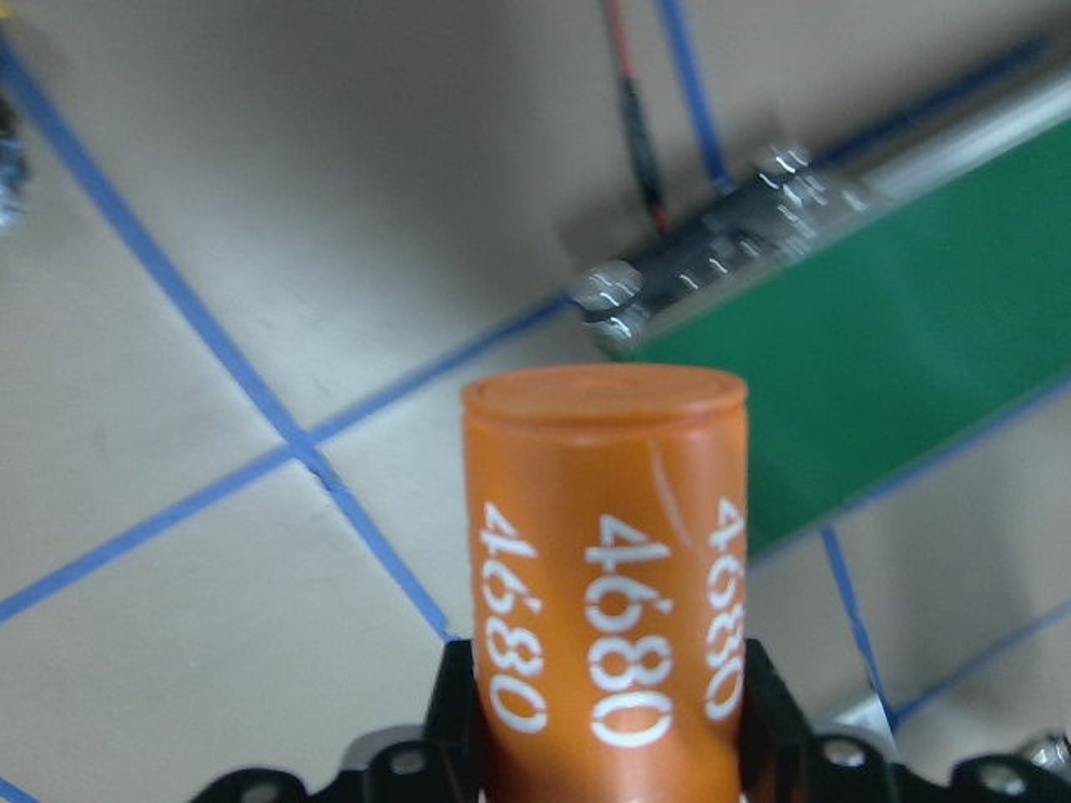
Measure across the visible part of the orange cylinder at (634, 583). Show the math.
Physical size ≈ 4.4 cm
Edge pixels: (472, 583), (743, 583)
Apparent size = 743 − 472 = 271 px
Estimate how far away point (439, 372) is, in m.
0.385
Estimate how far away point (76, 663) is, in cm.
39.9
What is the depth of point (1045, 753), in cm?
69.2
